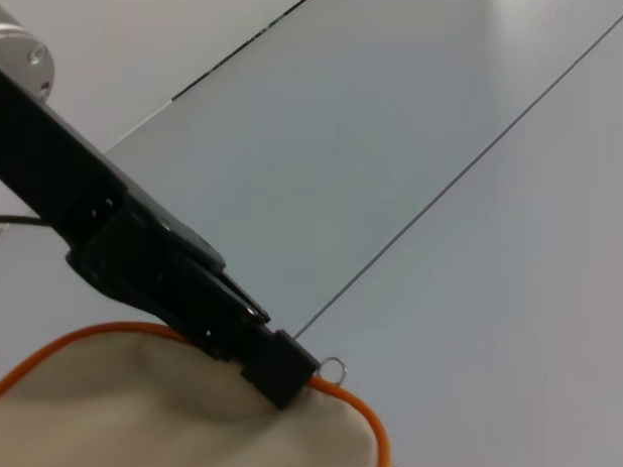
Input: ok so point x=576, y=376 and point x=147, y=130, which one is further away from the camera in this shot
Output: point x=147, y=130
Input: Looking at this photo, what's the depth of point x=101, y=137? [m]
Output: 0.797 m
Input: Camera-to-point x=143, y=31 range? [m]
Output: 0.759 m
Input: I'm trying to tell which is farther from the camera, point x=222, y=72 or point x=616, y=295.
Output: point x=222, y=72
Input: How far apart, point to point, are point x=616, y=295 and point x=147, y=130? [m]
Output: 0.593 m
